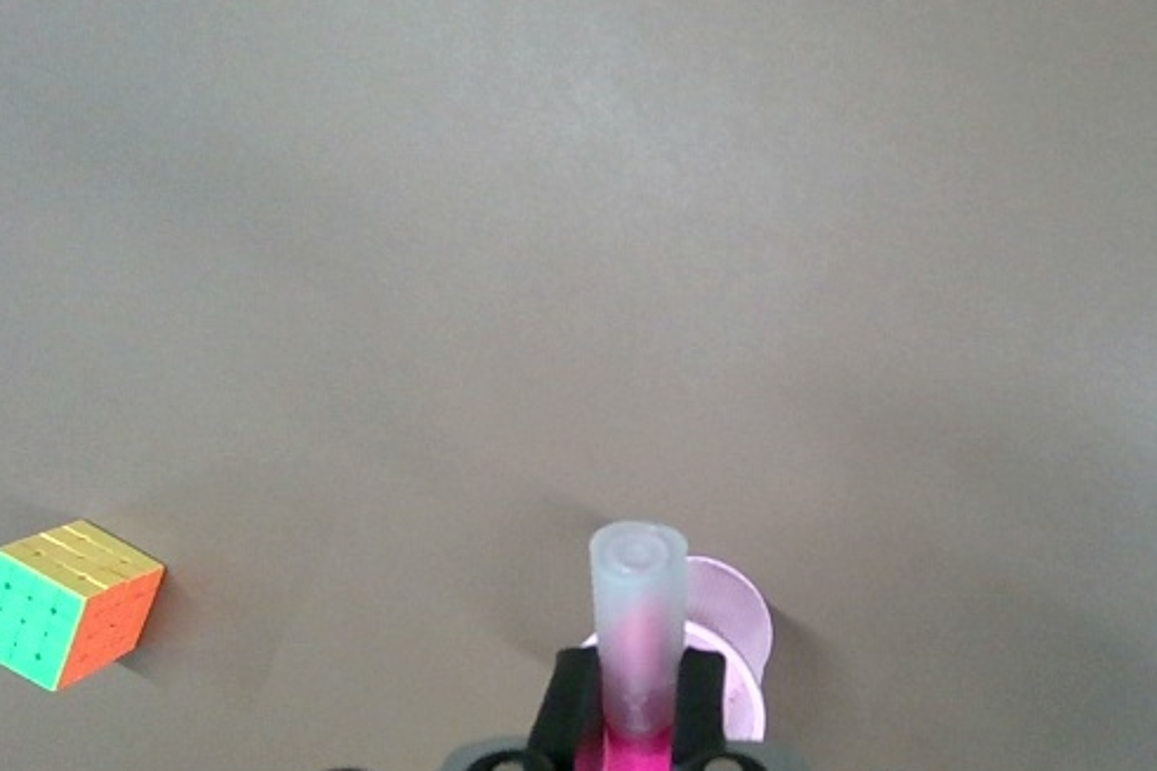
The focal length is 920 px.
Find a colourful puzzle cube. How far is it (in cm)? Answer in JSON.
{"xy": [67, 592], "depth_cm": 47.2}
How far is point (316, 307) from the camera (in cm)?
49.1
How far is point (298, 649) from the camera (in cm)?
52.3
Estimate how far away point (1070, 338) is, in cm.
43.7
